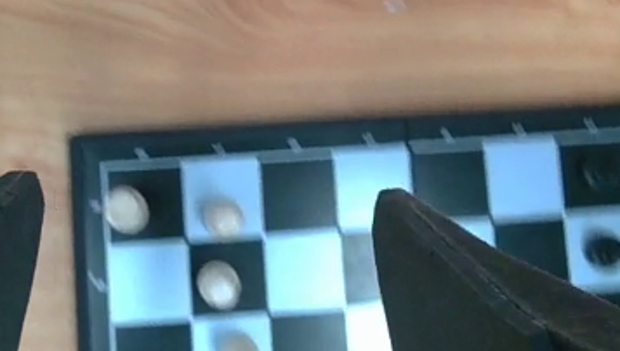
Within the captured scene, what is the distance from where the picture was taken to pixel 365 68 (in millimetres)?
337

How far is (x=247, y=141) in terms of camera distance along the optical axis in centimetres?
31.2

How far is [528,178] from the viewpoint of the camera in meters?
0.333

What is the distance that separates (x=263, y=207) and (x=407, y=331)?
190 mm

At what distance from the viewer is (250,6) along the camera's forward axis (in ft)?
1.076

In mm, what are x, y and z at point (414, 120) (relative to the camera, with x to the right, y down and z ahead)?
(43, -24, 325)

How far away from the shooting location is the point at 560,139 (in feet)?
1.101

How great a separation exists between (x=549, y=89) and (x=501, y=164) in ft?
0.160

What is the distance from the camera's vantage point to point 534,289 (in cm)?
9.9

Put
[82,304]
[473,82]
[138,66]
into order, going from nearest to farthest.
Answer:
[82,304] < [138,66] < [473,82]

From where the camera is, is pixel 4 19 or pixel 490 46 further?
pixel 490 46

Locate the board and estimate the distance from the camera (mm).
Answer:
[518, 178], 332 mm

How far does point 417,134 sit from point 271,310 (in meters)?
0.095

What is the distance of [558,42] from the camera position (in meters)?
0.354

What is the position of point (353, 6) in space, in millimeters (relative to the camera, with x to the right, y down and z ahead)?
(19, -76, 336)

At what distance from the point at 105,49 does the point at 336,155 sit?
0.359 feet

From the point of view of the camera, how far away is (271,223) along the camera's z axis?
1.026 feet

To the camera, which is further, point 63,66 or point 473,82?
point 473,82
